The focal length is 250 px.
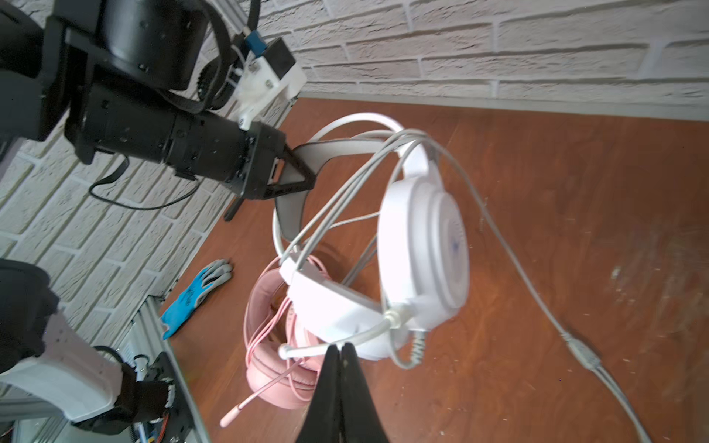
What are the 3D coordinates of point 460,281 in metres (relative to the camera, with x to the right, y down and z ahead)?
(0.079, 0.040, 0.163)

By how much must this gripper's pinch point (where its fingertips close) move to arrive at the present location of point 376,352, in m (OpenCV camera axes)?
(0.024, 0.030, 0.064)

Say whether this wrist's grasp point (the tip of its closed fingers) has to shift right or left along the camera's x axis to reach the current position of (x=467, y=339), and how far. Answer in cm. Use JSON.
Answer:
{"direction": "right", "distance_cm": 16.1}

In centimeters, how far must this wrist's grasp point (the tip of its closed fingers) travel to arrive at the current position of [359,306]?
5.7

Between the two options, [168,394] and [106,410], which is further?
[168,394]

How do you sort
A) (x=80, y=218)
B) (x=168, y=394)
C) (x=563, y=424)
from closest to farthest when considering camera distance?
(x=563, y=424) → (x=168, y=394) → (x=80, y=218)

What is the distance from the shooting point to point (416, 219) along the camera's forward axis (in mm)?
145

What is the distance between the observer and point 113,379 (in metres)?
0.40

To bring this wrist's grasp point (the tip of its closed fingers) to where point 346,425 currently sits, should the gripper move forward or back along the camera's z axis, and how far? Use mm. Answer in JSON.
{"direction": "back", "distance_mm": 35}

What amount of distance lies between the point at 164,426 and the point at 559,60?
0.88 meters

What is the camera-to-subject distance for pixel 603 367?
0.25 m

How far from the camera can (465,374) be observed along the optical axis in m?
0.30

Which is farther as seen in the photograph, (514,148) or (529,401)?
(514,148)

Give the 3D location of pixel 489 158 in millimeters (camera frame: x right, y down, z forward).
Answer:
(239, -87, 398)

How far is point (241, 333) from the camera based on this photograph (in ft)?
1.63

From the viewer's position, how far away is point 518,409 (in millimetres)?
264

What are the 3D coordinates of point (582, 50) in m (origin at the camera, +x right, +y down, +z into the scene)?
(0.328, -0.209, 0.335)

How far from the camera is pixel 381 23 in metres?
0.47

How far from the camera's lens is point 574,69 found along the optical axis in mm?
357

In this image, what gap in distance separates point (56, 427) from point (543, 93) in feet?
4.32

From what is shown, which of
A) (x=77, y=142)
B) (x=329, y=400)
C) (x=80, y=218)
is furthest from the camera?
(x=80, y=218)

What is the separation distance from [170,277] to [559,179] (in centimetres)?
93.3

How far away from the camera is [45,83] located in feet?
0.48

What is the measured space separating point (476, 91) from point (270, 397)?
1.885 ft

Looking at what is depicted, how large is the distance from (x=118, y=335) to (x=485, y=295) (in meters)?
0.92

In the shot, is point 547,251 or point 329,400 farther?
point 547,251

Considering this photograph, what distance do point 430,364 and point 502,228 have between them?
197 millimetres
